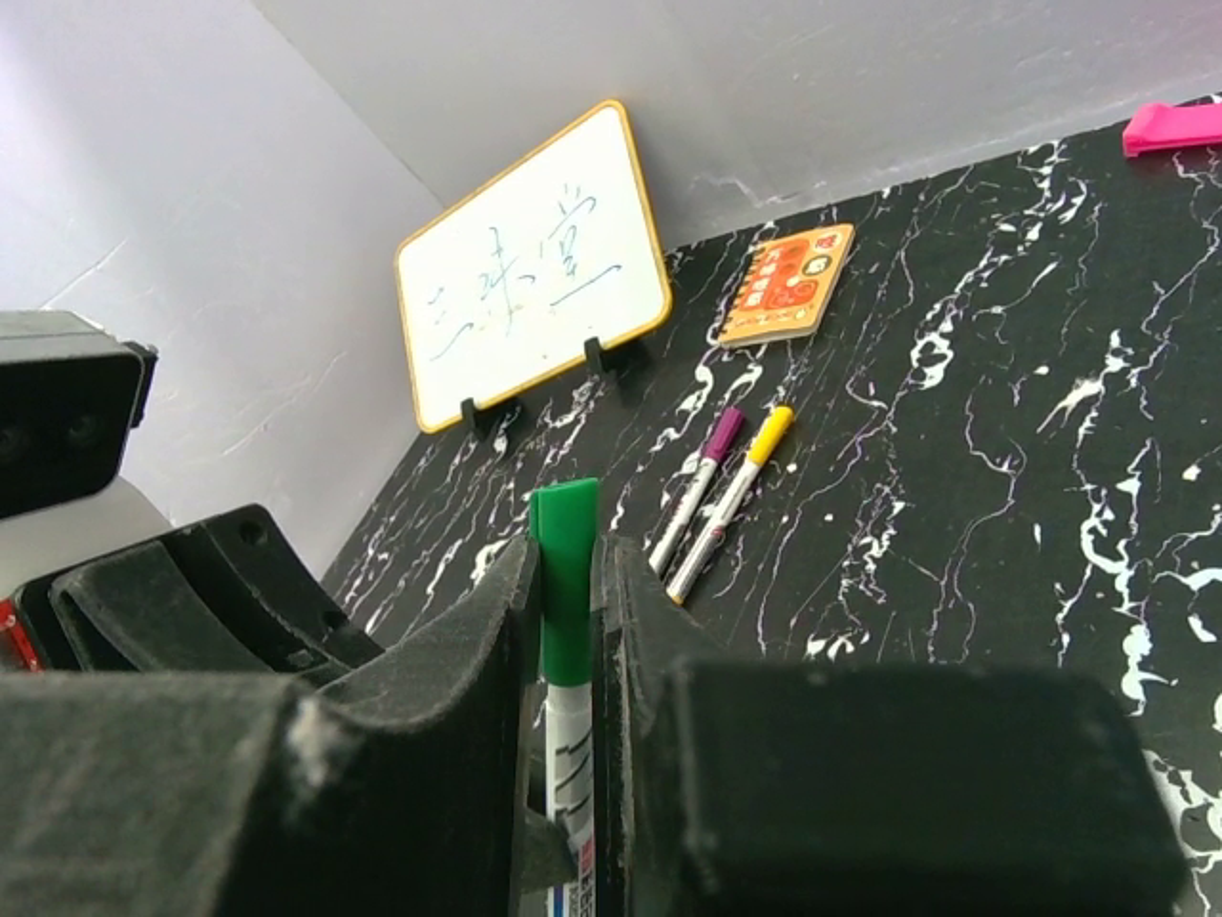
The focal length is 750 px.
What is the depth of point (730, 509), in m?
0.435
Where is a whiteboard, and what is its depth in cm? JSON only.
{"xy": [541, 266], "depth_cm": 66.5}
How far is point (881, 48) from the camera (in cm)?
49.7
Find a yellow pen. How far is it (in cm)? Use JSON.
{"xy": [778, 421], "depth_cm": 45.2}
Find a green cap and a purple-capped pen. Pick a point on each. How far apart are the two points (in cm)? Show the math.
Green cap: at (562, 507), depth ≈ 14.1 cm
Purple-capped pen: at (718, 444), depth ≈ 47.4 cm
Gap in the image plane ≈ 7.9 cm
Depth gap = 47.4 − 14.1 = 33.3 cm
Straight-line distance = √(gap in the image plane² + depth gap²) = √(7.9² + 33.3²) = 34.2 cm
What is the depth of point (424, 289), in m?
0.752
